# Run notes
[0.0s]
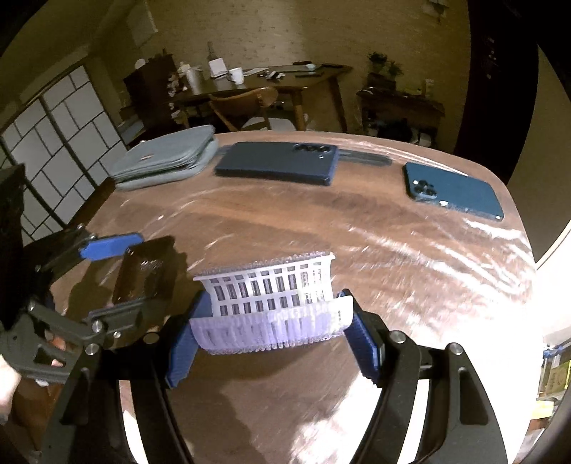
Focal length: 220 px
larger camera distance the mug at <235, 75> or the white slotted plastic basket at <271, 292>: The mug
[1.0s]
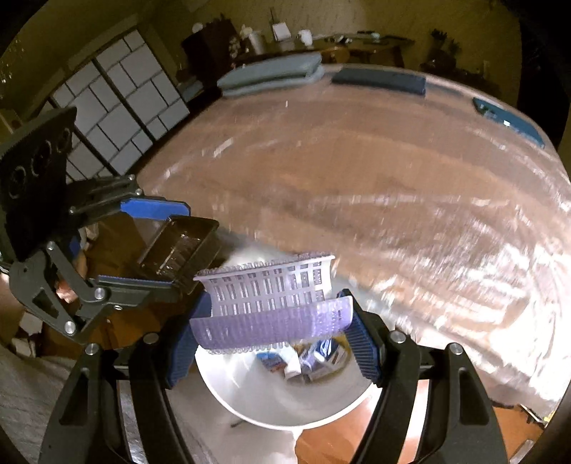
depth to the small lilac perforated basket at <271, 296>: 4.2 inches
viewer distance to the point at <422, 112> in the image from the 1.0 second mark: 7.5 inches
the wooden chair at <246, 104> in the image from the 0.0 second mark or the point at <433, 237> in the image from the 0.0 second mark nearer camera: The point at <433, 237> in the image from the 0.0 second mark
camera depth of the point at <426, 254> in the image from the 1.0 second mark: 4.6 inches
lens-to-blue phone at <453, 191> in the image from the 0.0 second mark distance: 7.2 inches
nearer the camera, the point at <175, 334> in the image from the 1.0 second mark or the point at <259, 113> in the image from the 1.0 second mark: The point at <175, 334> in the image from the 1.0 second mark
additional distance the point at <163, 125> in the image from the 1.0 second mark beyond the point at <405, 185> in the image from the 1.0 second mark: 92.2 inches
